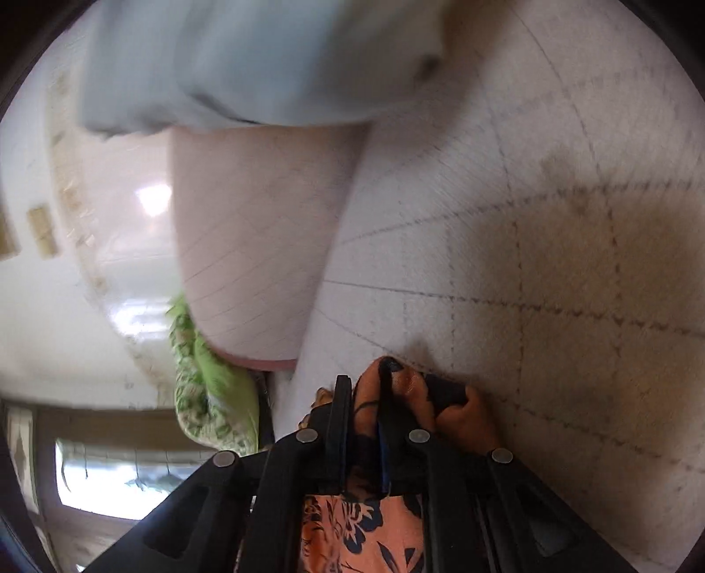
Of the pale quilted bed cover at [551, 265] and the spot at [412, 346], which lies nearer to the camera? The pale quilted bed cover at [551, 265]
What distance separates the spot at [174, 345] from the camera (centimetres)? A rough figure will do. 53 cm
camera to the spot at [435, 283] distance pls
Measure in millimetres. 128 mm
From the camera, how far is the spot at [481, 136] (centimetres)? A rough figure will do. 9 cm
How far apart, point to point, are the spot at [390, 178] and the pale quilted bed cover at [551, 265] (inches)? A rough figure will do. 5 in
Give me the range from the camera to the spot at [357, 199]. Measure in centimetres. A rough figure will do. 20 cm
